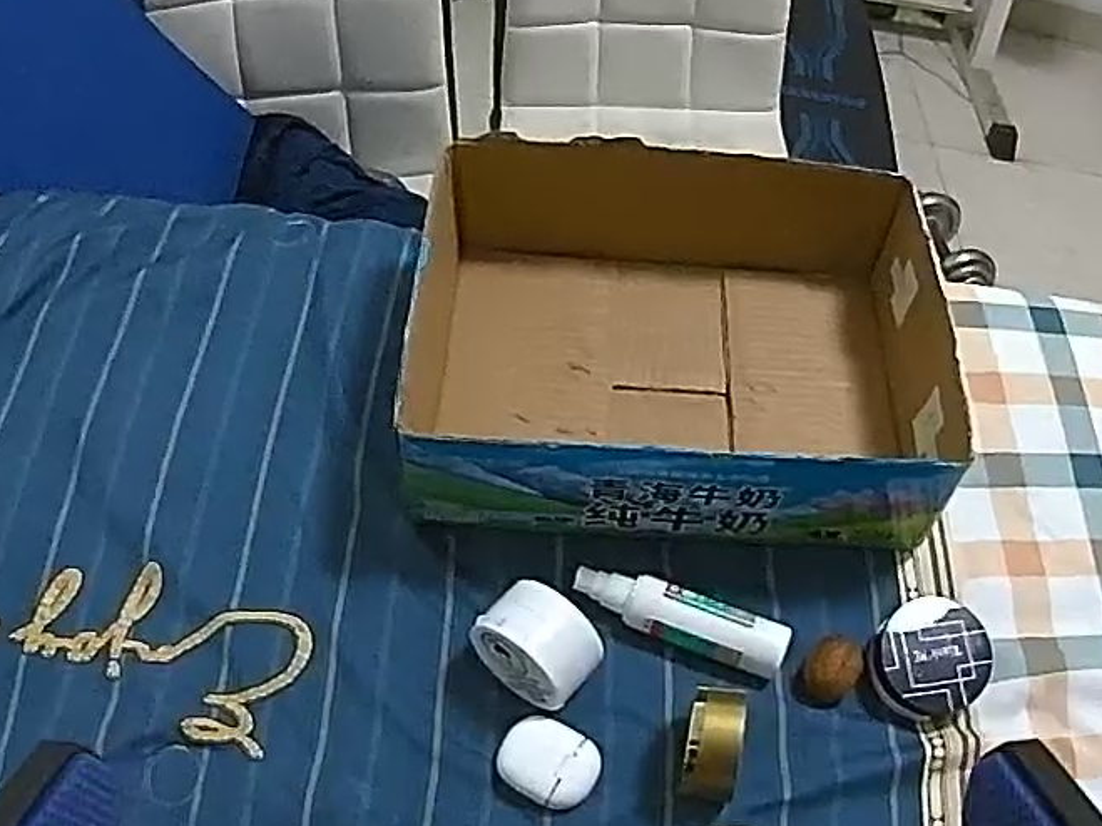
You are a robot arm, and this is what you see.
Where would you grab the black round tin at (x=933, y=659), its left or right side, to pull it out toward the nearest side edge of the image? Answer: Right
Which side edge of the image does the brown nut at (x=833, y=673) fail to be nearer to than the white jar at (x=535, y=642), right or left? Answer: Left
